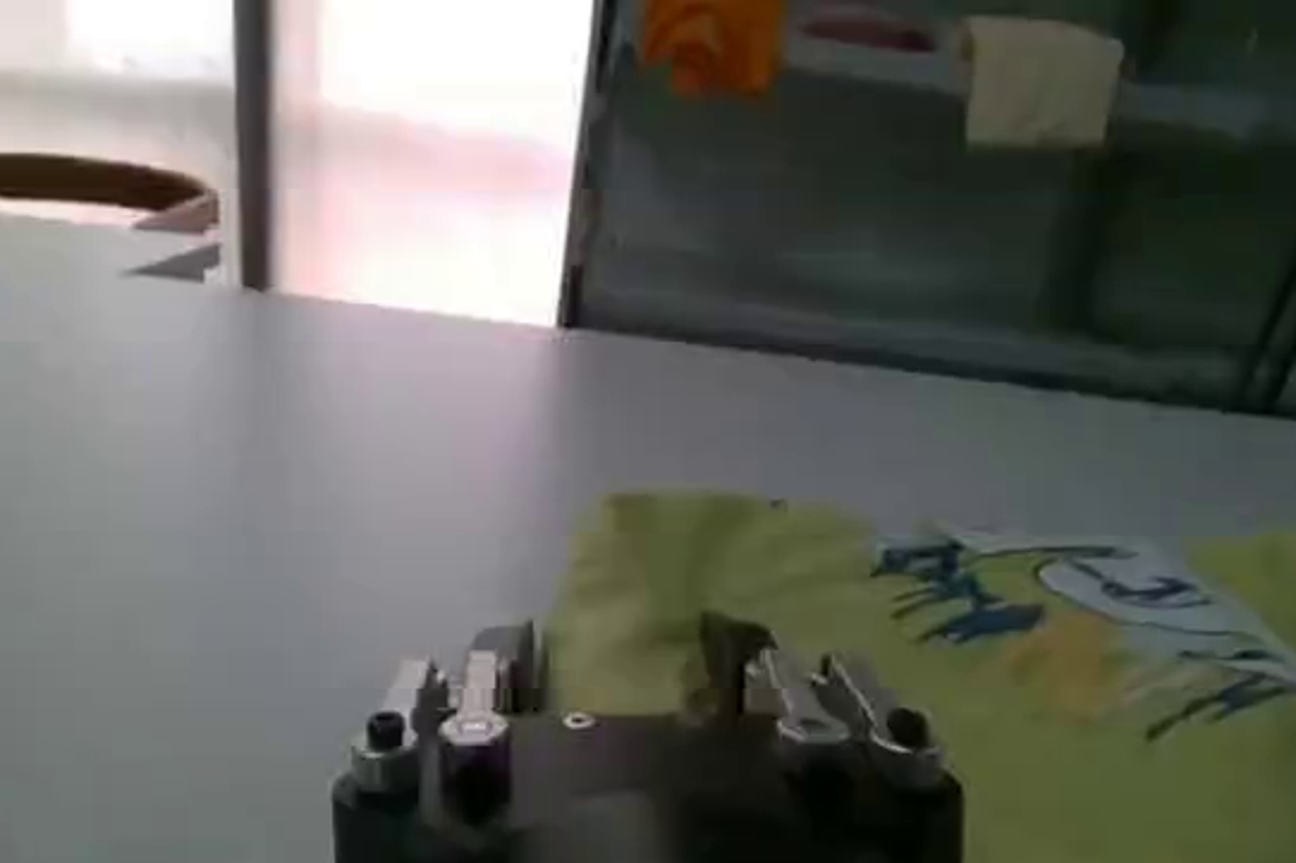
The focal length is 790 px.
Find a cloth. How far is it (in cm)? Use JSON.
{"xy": [1041, 63], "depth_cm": 104.0}
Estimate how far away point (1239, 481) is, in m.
0.481
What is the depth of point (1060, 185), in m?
1.442
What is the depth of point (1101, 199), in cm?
139.7
